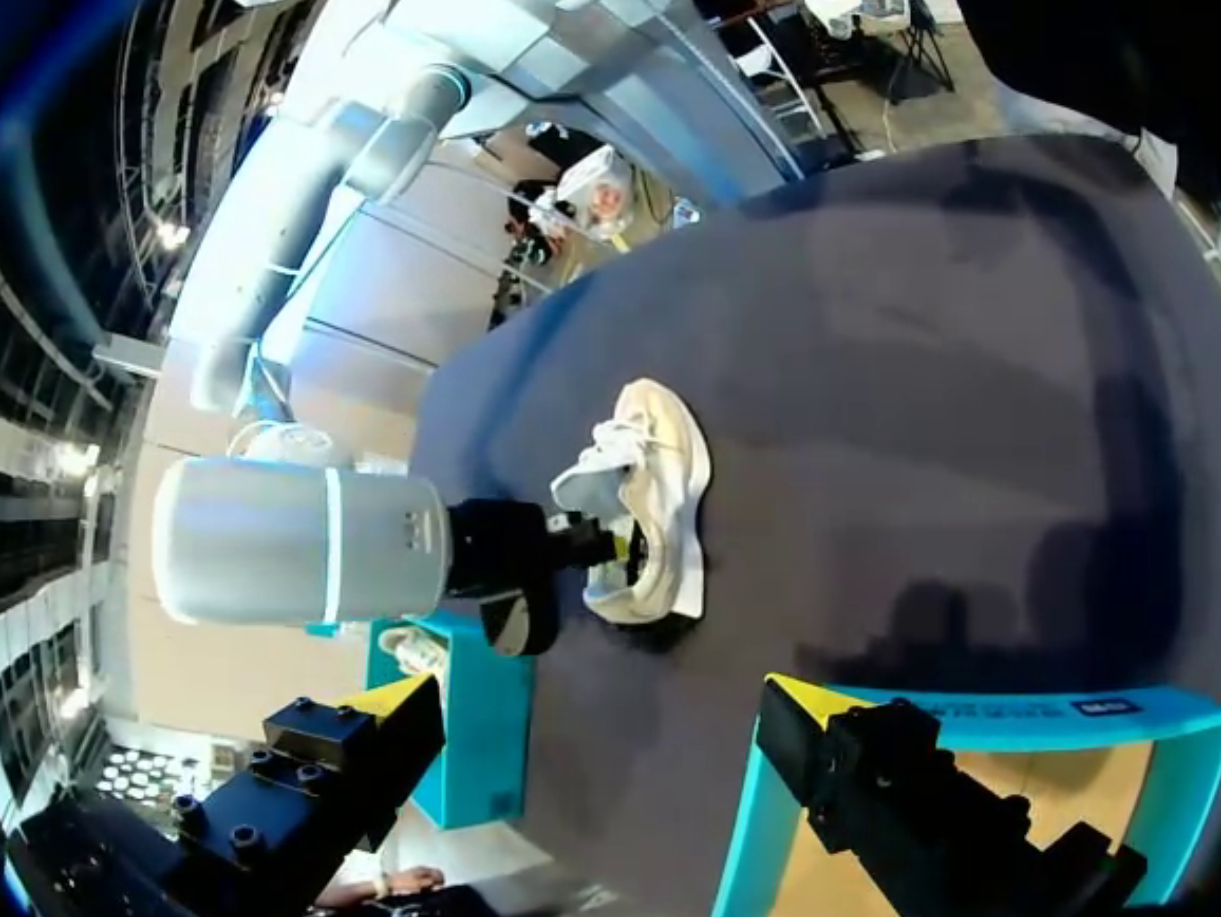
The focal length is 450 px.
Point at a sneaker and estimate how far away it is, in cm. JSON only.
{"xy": [641, 480], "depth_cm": 42.4}
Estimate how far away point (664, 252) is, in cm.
61.4
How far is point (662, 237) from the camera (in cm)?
62.6
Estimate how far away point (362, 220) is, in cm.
189.6
